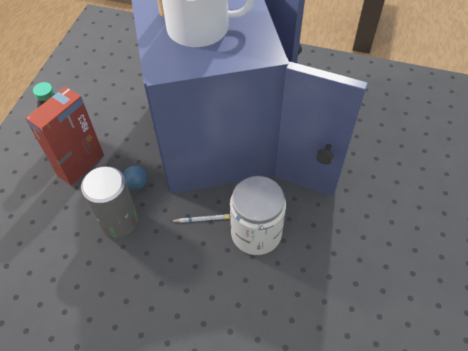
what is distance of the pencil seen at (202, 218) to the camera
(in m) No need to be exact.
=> About 0.84 metres
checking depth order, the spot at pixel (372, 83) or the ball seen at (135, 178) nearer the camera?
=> The ball seen at (135, 178)
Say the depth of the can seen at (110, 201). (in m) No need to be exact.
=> About 0.73 metres
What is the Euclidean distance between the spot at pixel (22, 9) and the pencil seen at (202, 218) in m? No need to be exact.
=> About 2.13 metres
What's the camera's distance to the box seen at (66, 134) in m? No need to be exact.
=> About 0.81 metres
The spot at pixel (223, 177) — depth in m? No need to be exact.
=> About 0.87 metres
